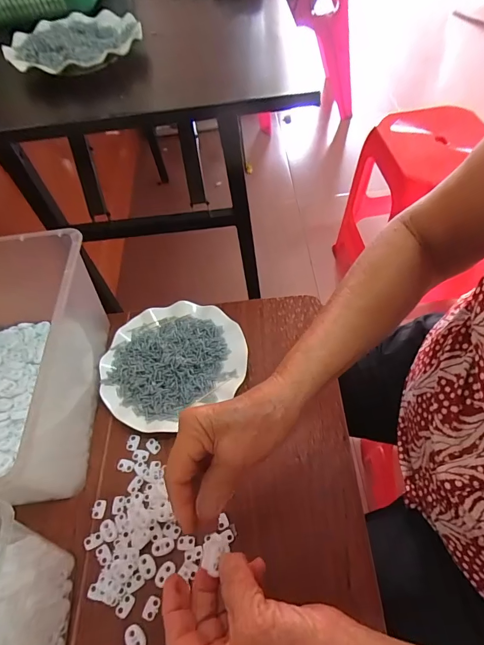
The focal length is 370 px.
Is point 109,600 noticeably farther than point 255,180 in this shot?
No

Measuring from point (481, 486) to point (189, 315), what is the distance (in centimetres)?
39.1

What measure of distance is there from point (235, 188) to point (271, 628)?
0.627 m

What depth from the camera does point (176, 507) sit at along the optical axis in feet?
0.871

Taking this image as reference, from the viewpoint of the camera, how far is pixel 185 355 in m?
0.476

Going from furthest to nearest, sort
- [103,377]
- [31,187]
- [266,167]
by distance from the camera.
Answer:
[266,167], [31,187], [103,377]

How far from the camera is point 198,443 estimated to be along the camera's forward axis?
0.260 m

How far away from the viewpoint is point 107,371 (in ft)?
1.613

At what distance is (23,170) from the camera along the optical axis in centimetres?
66.5

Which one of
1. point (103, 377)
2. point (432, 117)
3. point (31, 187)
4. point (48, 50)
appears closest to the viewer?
point (103, 377)

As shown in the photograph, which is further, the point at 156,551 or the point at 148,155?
the point at 148,155

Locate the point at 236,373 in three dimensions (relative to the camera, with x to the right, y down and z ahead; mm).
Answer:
(-6, 66, 464)

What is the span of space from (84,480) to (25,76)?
53.3cm

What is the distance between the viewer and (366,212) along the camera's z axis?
1245mm

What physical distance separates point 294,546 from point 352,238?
1156 mm

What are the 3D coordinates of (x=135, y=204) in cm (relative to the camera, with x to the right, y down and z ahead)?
(-46.7, -52.2, 175.3)

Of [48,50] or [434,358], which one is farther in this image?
[48,50]

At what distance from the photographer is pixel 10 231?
35.87 inches

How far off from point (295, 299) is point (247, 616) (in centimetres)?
40.9

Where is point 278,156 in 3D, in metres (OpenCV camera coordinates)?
(0.175, -0.755, 1.759)

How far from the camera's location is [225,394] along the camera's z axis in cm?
45.1

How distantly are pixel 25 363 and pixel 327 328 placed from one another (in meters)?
0.411

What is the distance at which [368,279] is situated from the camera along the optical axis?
307 millimetres
